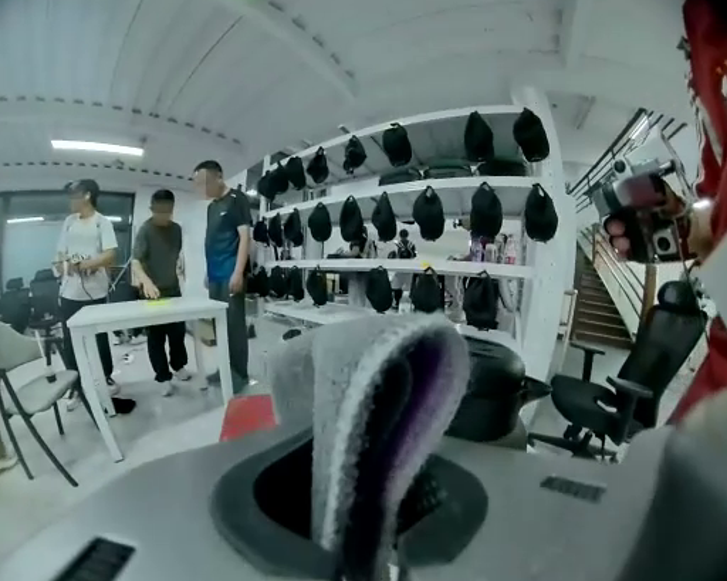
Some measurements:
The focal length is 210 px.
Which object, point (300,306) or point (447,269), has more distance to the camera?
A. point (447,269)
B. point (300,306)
B

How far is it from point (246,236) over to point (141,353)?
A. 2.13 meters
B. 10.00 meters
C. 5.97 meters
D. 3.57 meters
A

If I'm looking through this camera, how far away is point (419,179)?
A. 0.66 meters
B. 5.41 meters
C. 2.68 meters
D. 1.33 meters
D

